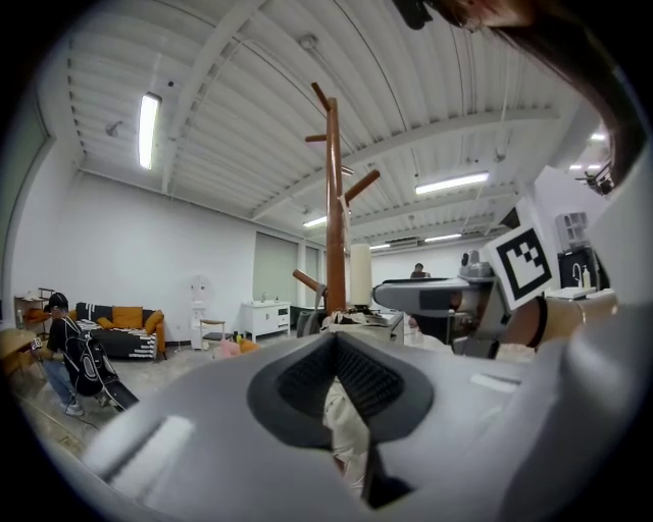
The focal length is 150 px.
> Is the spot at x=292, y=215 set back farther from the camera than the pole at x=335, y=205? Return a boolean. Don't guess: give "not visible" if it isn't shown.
true
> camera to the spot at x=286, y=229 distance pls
3.98 metres
